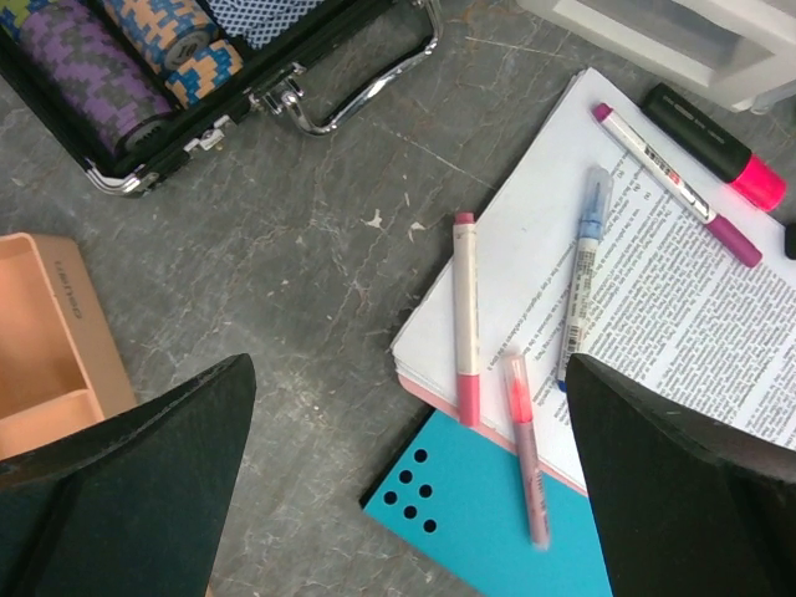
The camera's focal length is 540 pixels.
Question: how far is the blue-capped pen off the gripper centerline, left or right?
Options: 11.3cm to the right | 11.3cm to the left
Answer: 11.3cm to the right

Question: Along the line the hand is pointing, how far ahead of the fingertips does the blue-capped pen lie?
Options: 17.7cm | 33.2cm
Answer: 17.7cm

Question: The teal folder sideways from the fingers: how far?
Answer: 2.0cm to the right

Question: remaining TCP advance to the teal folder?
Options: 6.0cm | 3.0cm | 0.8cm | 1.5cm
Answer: 3.0cm

